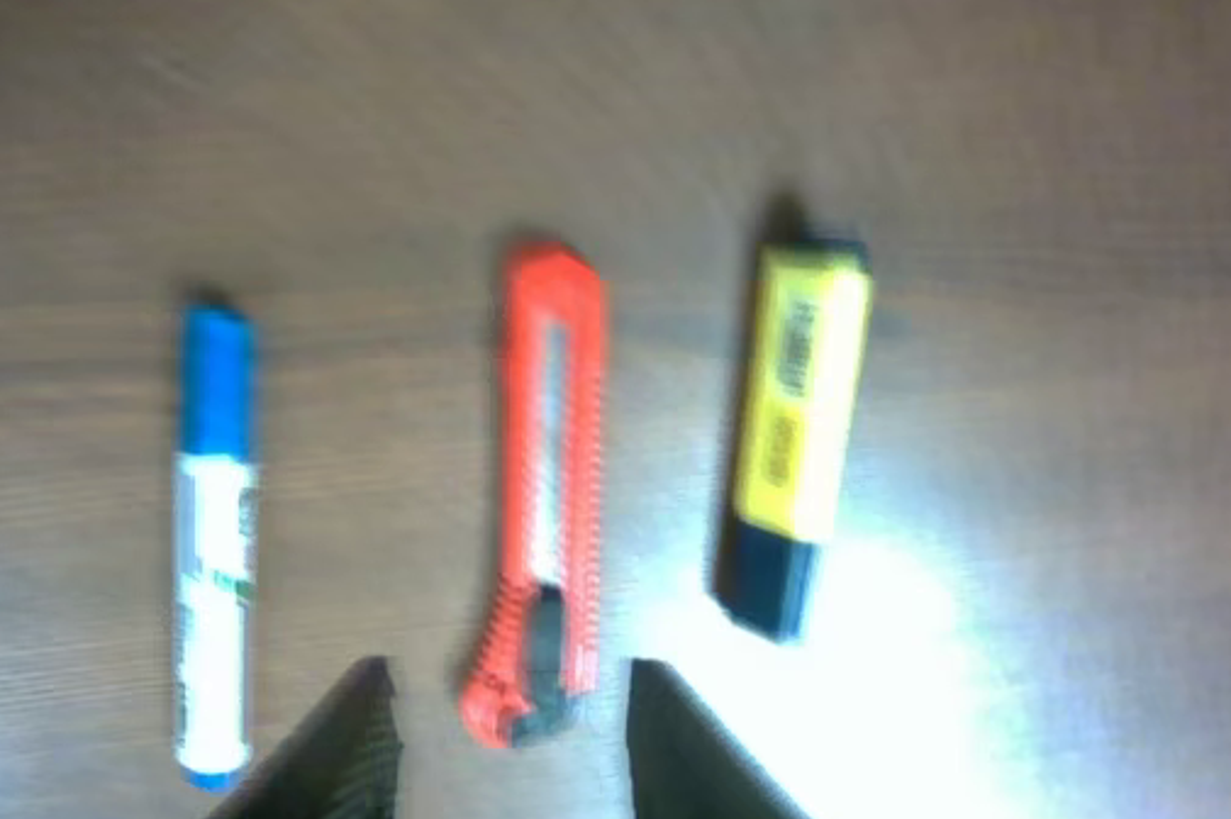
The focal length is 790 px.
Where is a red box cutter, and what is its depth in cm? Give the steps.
Position in the image: (535, 671)
Endpoints: (522, 742), (574, 255)
Apparent size = sqrt((574 - 522)^2 + (742 - 255)^2) = 490 px
Actual size: about 14.5 cm
Depth = focal length * actual size / apparent size = 790 * 14.5 / 490 = 23.4 cm
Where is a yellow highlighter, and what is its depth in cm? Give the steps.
Position in the image: (817, 286)
Endpoints: (771, 634), (820, 242)
Apparent size = sqrt((820 - 771)^2 + (634 - 242)^2) = 395 px
Actual size: about 11.2 cm
Depth = focal length * actual size / apparent size = 790 * 11.2 / 395 = 22.4 cm
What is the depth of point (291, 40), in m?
0.201
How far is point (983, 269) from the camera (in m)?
0.233
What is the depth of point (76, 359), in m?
0.212
